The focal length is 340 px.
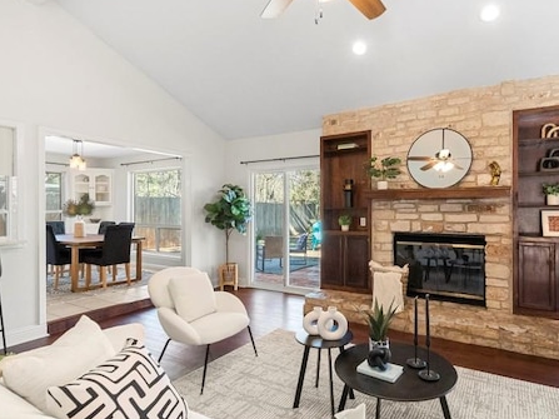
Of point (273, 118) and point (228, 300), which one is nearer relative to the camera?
point (228, 300)

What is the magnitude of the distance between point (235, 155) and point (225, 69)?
189 centimetres

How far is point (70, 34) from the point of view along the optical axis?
13.6 feet

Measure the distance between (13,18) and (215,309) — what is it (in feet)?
11.2

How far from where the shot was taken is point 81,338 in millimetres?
1487

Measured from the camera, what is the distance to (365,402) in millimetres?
2283

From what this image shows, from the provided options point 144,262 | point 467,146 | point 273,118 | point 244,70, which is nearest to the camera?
point 467,146

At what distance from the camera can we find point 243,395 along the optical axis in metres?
2.45

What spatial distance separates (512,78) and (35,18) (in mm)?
4923

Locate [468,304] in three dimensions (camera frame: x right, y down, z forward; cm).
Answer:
(217, 109, 359)

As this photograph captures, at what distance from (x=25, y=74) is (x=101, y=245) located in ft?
8.98

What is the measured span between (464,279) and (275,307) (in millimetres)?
2474

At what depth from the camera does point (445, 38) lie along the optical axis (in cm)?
318

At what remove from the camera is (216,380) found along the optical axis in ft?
8.78

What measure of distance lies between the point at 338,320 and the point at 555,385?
177 cm

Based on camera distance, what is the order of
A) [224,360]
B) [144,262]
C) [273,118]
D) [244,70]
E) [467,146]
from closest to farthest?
1. [224,360]
2. [467,146]
3. [244,70]
4. [273,118]
5. [144,262]

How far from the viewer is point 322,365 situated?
113 inches

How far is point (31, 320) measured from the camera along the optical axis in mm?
3807

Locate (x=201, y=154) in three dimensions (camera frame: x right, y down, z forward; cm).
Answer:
(-121, -88, 579)

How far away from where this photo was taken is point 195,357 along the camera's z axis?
3158 millimetres

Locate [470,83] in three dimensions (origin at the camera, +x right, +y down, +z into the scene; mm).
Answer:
(2118, -1386, 3556)

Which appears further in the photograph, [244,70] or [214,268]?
[214,268]
